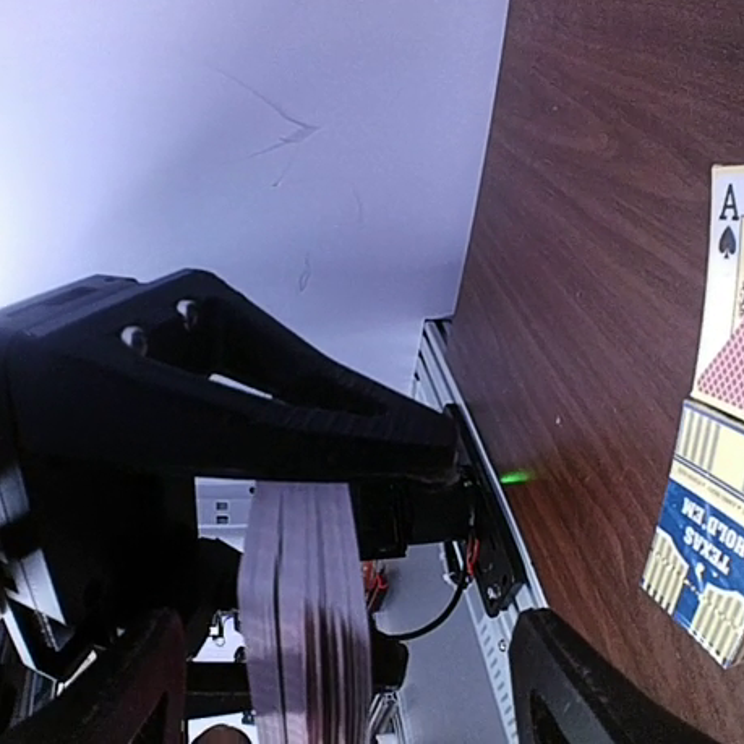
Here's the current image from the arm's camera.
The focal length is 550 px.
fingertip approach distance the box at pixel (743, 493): 6.1 centimeters.
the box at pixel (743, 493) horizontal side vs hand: Right.
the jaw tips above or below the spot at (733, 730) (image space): Above.
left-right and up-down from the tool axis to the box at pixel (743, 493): 14.3 centimeters to the right, 2.2 centimeters down.
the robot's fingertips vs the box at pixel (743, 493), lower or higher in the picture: Lower.
